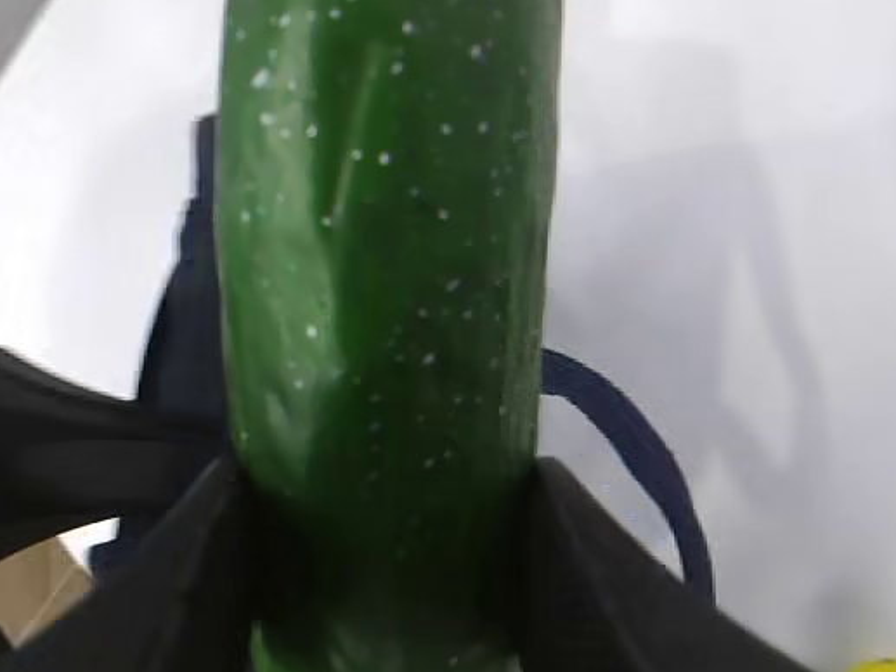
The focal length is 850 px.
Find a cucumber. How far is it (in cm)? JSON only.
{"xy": [390, 120], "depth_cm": 9.2}
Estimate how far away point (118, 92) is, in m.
0.571
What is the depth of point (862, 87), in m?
0.388
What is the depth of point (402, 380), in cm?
9.8
